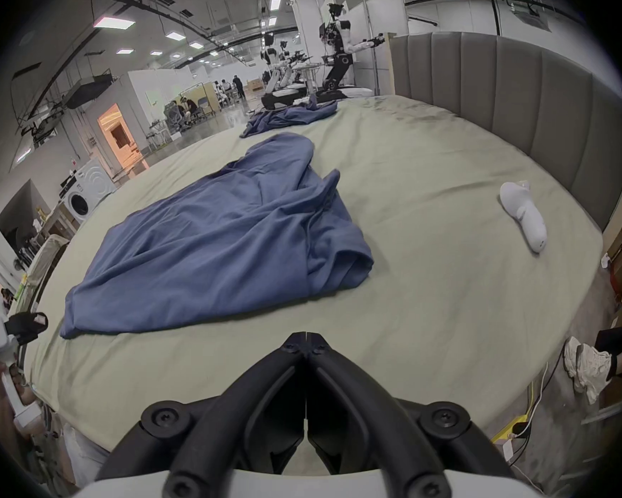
How far back from the lens is the surface at (x=291, y=101)? [m] Roughly is fine. Digits only.

3.1

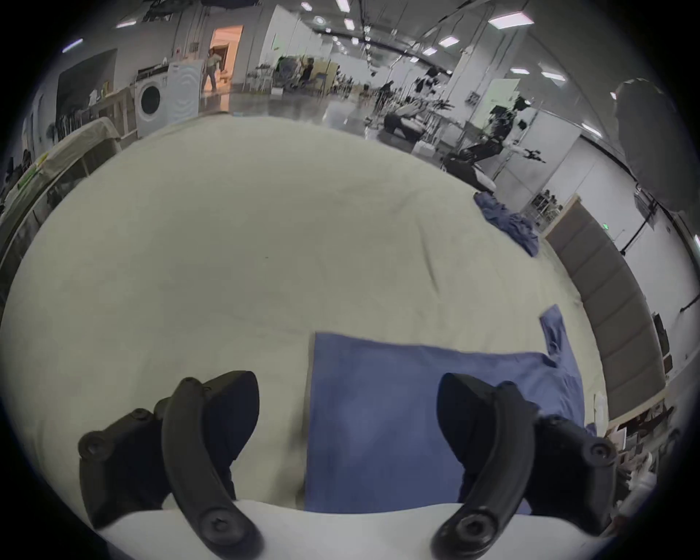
How far back from the lens is the surface at (x=322, y=223)? [m] Roughly is fine. Digits only.

0.3

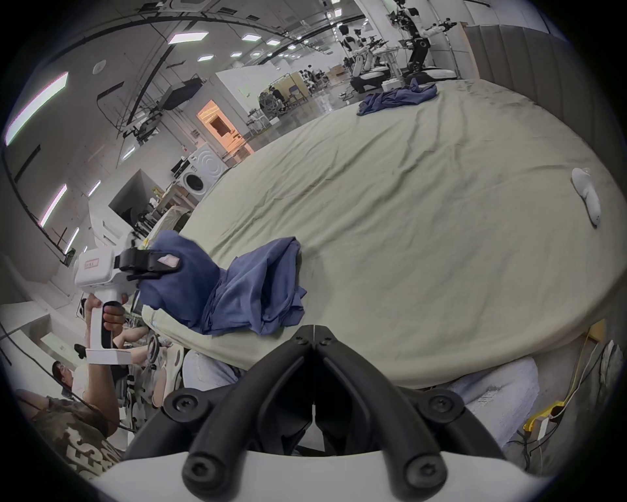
How far back from the lens is the surface at (x=397, y=322)? [m] Roughly is fine. Digits only.

0.2

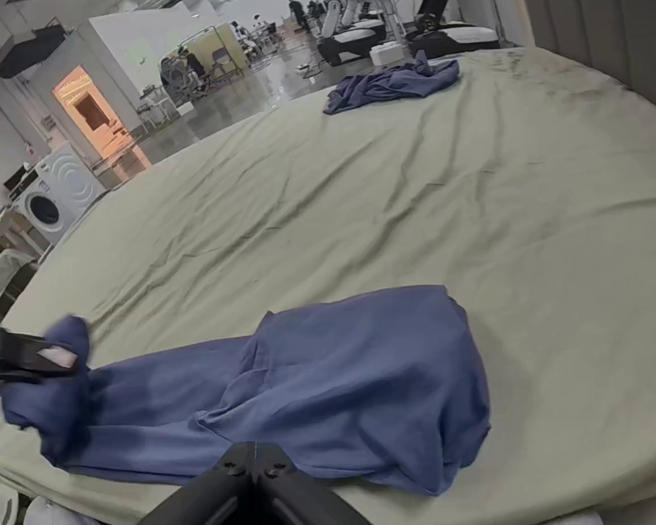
How far back from the lens is the surface at (x=27, y=311)? [m] Roughly is fine. Digits only.

0.6

